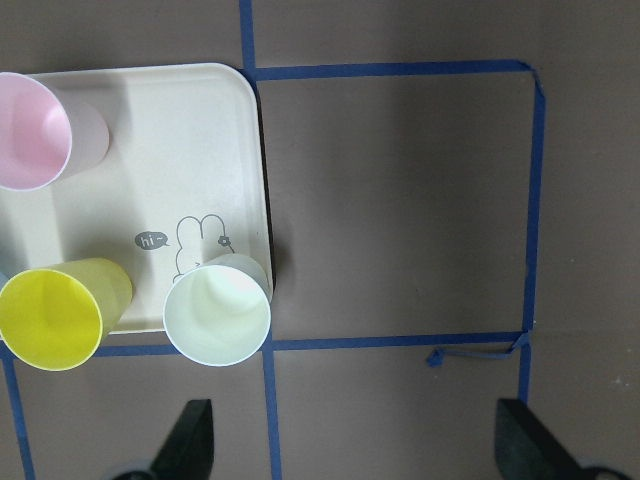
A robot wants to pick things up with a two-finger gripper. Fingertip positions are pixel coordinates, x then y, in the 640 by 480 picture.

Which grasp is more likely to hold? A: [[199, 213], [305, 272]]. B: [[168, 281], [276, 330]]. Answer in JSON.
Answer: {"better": "B", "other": "slips"}

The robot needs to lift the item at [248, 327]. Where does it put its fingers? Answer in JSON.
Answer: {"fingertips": [[171, 276], [275, 331]]}

